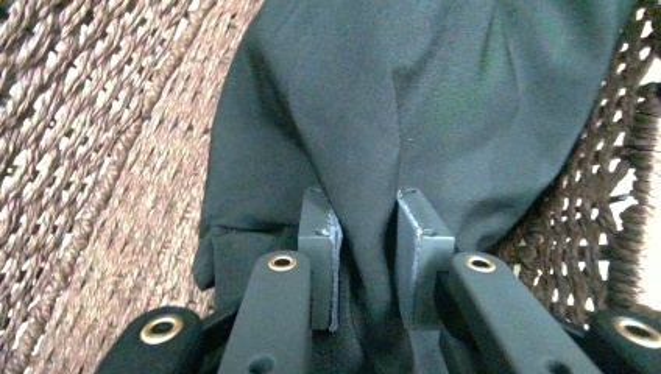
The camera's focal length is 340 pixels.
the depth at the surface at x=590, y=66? The depth is 0.112 m.
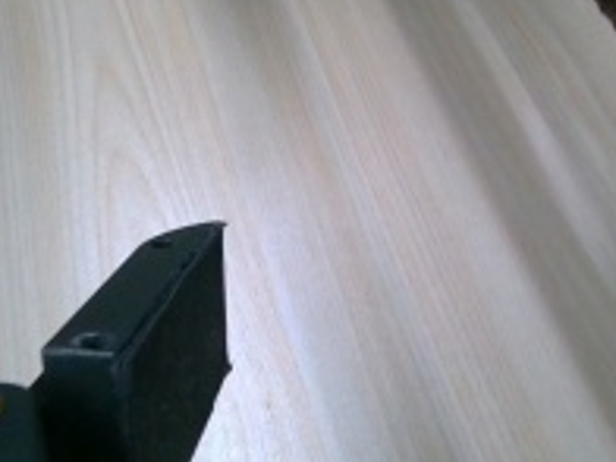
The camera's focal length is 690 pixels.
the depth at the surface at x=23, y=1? The depth is 0.290 m.
